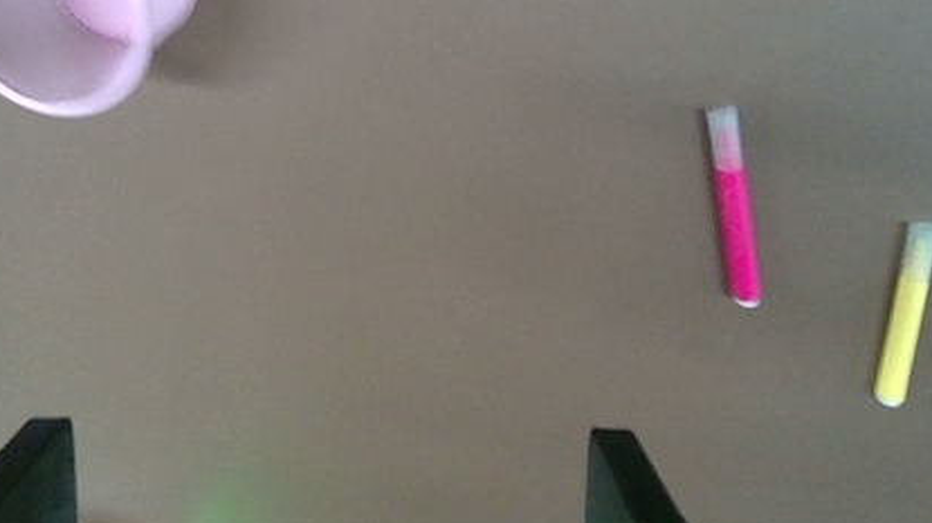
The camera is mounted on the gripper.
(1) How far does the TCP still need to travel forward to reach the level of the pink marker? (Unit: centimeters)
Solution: 33.2 centimetres.
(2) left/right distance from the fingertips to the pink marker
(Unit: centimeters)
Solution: Right by 20.6 centimetres.
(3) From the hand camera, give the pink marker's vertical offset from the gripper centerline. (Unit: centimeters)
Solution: Up by 1.6 centimetres.
